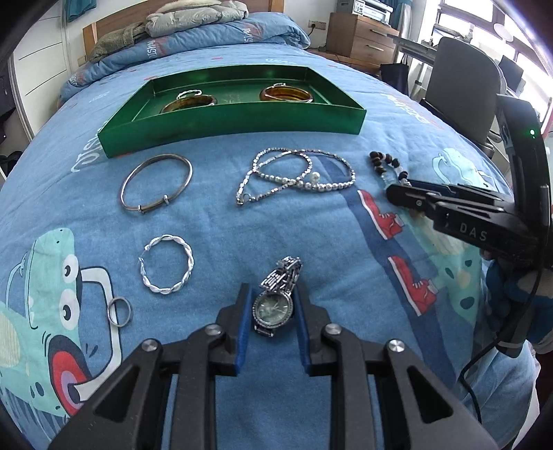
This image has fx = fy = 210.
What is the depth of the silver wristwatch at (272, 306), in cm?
12.2
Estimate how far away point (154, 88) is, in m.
0.283
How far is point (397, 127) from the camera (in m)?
0.260
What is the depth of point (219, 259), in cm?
13.0
